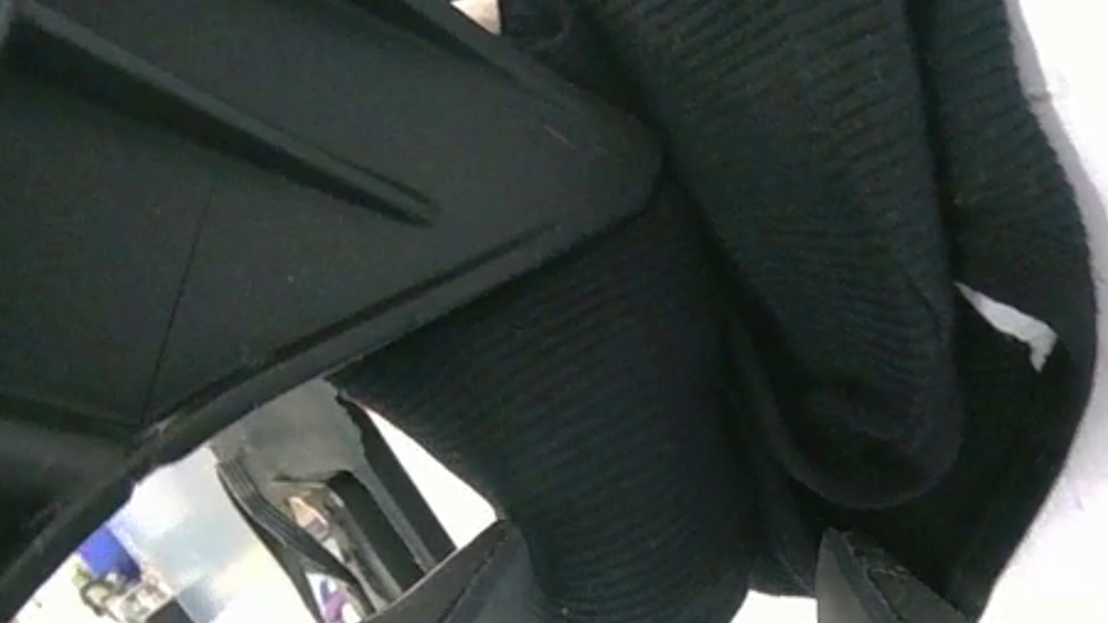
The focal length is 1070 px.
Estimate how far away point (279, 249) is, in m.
0.116
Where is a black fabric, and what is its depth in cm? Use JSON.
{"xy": [734, 385], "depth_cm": 15.2}
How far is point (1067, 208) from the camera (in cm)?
11.6
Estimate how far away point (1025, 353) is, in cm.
13.2
